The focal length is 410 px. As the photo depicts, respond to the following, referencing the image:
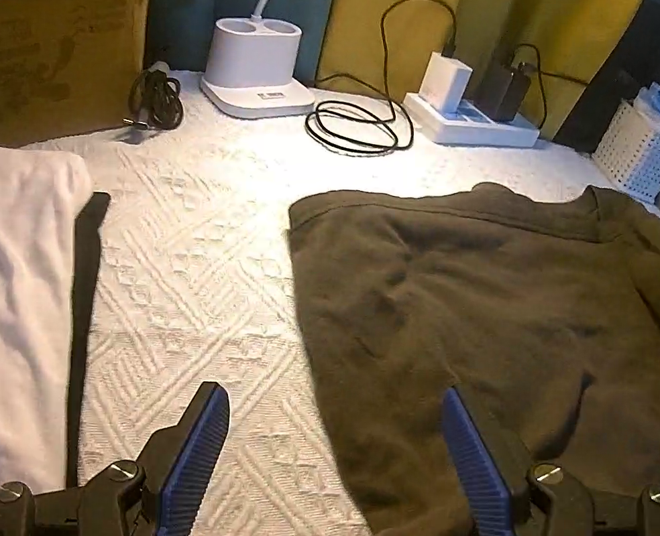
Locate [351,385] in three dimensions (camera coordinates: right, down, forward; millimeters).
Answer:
(10, 53, 182)

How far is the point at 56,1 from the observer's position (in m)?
0.194

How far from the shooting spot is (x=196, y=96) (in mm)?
366

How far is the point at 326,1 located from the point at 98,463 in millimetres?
432

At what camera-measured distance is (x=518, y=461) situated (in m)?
0.076

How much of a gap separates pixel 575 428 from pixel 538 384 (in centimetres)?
4.0

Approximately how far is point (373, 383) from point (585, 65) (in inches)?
19.77

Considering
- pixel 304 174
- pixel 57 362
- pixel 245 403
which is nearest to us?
pixel 57 362

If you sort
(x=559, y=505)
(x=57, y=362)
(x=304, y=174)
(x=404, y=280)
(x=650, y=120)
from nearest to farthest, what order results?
1. (x=559, y=505)
2. (x=57, y=362)
3. (x=404, y=280)
4. (x=304, y=174)
5. (x=650, y=120)

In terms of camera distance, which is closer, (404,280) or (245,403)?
(245,403)

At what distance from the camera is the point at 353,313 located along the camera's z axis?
207 millimetres

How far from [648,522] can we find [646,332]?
31.7cm

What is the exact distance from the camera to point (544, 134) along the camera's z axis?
520 millimetres

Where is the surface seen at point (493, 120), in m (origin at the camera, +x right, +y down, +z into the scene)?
(0.195, -0.180, 0.447)

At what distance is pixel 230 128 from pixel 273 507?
0.297 meters

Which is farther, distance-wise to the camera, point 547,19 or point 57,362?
point 547,19

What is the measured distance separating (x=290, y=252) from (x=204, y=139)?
0.140 meters

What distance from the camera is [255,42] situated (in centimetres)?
34.4

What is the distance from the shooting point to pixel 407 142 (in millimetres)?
397

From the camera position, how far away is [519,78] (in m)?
0.408

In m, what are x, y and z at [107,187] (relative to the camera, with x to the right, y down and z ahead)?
(-0.153, -0.057, 0.251)

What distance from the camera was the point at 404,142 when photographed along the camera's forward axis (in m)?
0.396

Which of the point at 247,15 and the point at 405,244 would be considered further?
the point at 247,15
